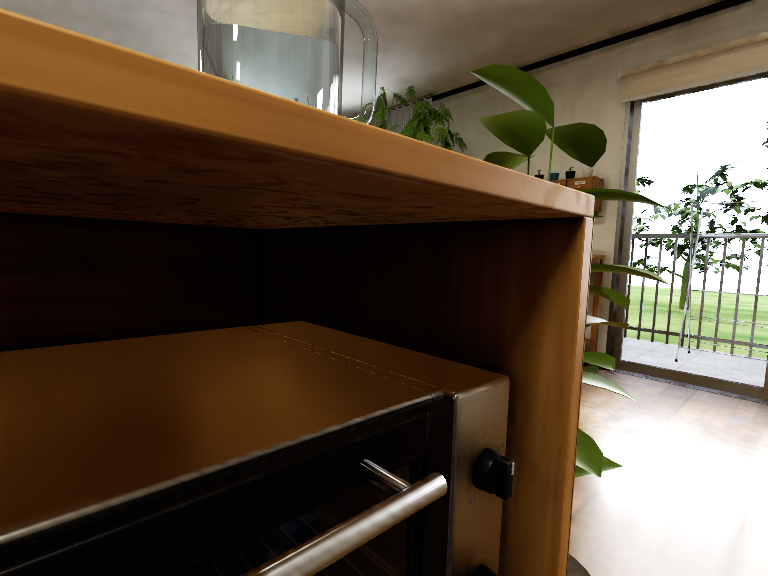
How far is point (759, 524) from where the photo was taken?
4.293ft

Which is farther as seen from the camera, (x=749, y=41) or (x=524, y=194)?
(x=749, y=41)

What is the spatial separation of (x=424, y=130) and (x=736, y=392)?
290.7cm

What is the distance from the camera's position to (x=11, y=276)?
0.494 metres

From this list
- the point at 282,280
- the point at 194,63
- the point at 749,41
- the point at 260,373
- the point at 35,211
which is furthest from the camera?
the point at 194,63

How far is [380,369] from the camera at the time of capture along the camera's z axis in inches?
13.69

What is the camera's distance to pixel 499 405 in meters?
0.334

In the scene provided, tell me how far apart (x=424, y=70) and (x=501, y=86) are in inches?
130.47

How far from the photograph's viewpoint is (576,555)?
1145 mm

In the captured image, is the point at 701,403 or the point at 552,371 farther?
the point at 701,403

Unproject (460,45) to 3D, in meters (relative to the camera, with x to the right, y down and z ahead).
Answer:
(0.586, -1.859, 3.131)

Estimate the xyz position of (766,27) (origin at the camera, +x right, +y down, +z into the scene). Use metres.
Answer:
(2.222, -1.513, 2.372)

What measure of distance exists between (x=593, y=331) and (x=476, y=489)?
3.116 meters

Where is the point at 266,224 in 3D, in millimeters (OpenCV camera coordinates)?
(-161, -87, 560)

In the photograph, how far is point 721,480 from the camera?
1566mm

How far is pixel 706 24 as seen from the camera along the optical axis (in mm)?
2569

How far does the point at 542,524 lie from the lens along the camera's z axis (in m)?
0.347

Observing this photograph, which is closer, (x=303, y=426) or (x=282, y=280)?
(x=303, y=426)

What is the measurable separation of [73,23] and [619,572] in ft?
14.446

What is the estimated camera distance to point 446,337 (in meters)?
0.415

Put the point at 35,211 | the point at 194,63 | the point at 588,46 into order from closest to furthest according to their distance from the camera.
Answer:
the point at 35,211, the point at 588,46, the point at 194,63

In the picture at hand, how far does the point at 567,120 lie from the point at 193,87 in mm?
3661

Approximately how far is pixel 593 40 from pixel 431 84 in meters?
1.400
